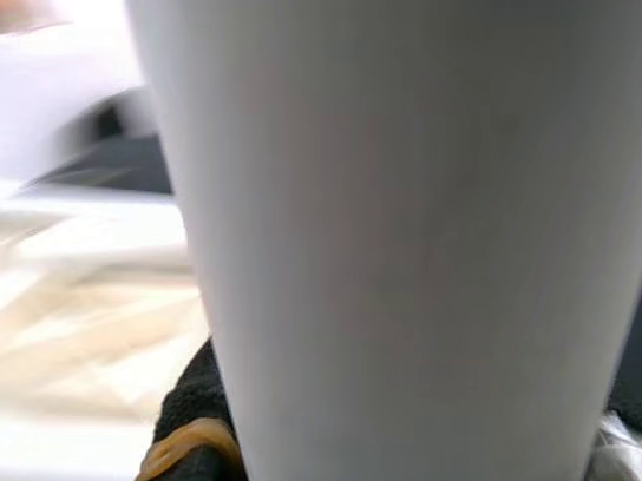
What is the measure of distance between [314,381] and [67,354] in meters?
0.292

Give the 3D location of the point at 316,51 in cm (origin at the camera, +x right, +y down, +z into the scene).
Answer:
(0.0, -1.5, 3.8)

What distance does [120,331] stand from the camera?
30.6 centimetres

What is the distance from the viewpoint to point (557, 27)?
3.5 centimetres

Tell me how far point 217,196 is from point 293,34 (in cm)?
1.8

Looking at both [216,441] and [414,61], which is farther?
[216,441]

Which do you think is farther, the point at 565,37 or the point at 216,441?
the point at 216,441

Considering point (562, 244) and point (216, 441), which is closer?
point (562, 244)

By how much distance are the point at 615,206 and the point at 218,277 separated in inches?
1.62

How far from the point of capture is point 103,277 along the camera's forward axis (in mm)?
346

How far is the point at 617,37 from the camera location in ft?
0.117

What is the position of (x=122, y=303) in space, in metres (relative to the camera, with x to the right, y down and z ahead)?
(-0.135, 0.044, 0.326)

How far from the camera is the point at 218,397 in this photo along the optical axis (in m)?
0.067

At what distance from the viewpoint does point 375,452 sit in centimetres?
5.5

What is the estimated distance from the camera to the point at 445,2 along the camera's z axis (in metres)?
0.035

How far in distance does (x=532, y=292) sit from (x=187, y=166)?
0.037 m

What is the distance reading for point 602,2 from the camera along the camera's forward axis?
0.035m

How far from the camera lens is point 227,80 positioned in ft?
0.136

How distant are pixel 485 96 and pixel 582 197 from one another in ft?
0.044

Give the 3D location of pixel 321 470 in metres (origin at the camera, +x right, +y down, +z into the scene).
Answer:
(0.000, 0.029, 0.059)

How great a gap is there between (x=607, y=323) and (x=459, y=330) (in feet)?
0.064
